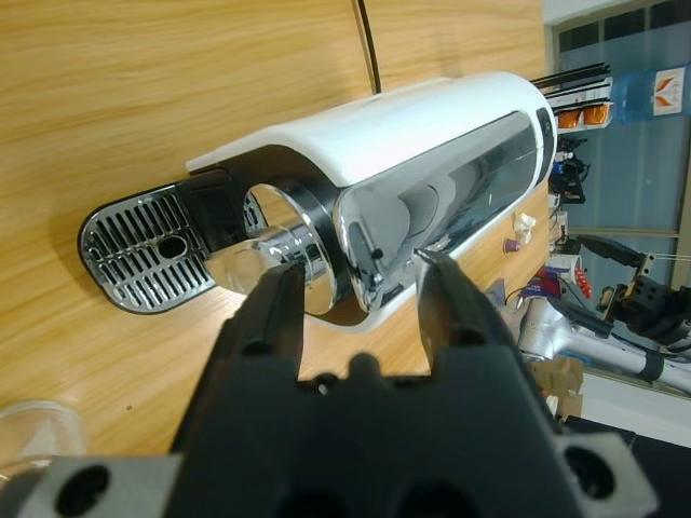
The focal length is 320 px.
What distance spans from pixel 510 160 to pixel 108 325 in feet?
0.978

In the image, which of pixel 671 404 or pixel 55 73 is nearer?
pixel 55 73

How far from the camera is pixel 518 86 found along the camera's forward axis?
7.63 inches

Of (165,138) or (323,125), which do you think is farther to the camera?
(165,138)

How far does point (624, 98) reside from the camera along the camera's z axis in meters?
1.492

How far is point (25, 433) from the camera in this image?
0.215 metres

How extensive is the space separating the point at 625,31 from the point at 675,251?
1.206 metres

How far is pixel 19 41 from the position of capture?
0.182m

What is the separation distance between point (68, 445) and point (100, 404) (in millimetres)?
34

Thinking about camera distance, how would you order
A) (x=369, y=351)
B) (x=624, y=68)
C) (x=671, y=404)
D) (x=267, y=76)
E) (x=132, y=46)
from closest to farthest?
(x=132, y=46)
(x=267, y=76)
(x=369, y=351)
(x=624, y=68)
(x=671, y=404)

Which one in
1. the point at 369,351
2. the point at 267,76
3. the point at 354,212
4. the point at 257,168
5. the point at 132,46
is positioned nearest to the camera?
the point at 354,212

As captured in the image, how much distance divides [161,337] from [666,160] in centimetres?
234.8

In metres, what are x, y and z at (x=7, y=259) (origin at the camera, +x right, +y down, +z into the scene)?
(-0.220, -0.013, 0.197)

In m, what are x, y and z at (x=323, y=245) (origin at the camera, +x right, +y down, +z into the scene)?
(-0.012, -0.014, 0.130)

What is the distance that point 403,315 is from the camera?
0.496 m

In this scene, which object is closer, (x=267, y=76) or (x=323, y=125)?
(x=323, y=125)

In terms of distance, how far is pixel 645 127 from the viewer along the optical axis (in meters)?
1.625

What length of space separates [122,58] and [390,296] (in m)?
0.255

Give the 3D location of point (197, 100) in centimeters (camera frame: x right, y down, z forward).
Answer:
(-12.6, -14.5, 25.8)

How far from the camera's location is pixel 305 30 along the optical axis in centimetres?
31.2

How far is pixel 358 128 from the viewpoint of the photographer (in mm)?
125

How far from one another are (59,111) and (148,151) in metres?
0.054

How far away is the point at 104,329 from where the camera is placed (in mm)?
240
